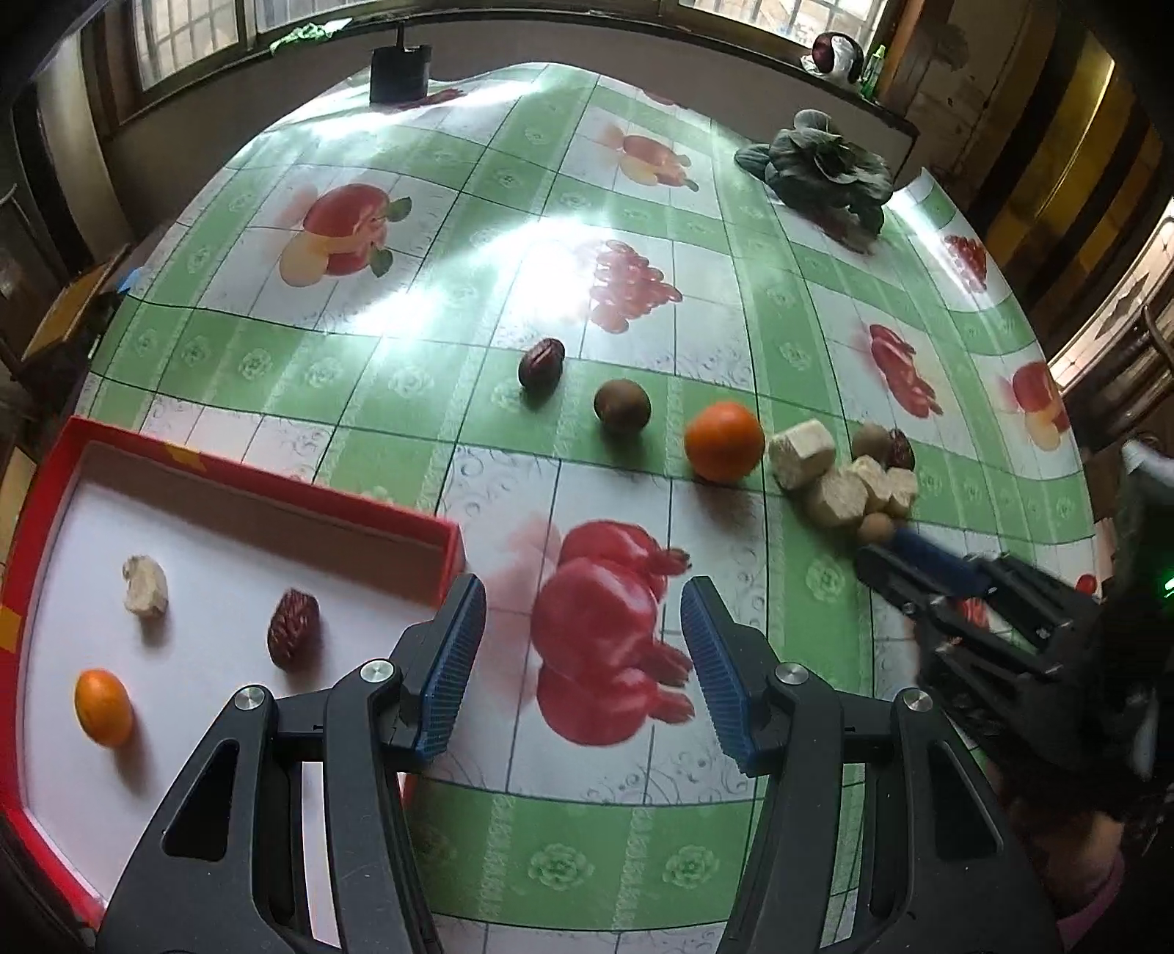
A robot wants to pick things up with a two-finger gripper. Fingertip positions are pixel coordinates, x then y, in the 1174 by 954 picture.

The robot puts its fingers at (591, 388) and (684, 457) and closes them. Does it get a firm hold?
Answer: No

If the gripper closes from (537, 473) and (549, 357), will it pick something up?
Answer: No

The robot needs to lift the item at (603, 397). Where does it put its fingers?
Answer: [[553, 428], [679, 414]]

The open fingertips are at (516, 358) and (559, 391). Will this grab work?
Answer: Yes

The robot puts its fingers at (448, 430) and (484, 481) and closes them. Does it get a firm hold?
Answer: No

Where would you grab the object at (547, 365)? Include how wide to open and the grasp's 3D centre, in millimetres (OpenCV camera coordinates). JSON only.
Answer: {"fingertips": [[514, 351], [573, 392]], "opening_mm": 39, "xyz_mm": [-19, -53, 214]}

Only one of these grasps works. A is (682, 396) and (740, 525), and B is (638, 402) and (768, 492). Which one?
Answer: A

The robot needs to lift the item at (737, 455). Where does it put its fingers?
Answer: [[666, 420], [765, 495]]

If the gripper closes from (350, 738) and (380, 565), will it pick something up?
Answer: No

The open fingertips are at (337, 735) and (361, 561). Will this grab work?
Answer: No

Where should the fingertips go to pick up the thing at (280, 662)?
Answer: [[257, 622], [344, 645]]

